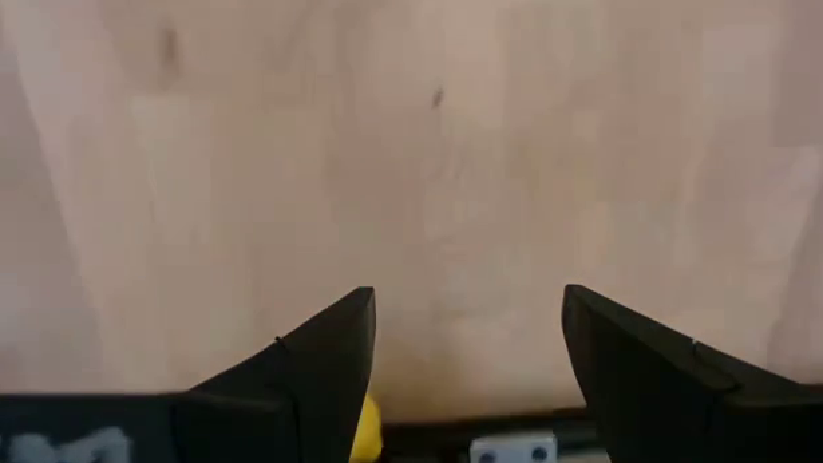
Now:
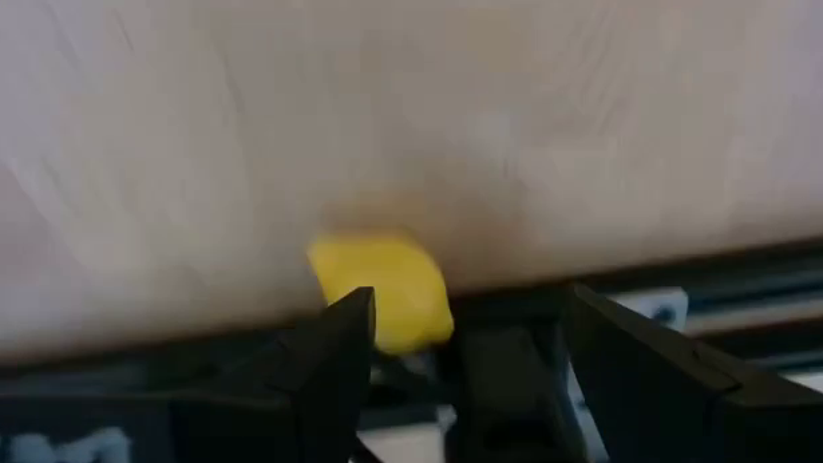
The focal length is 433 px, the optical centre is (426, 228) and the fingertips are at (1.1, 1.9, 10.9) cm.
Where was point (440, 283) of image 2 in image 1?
[377, 416]
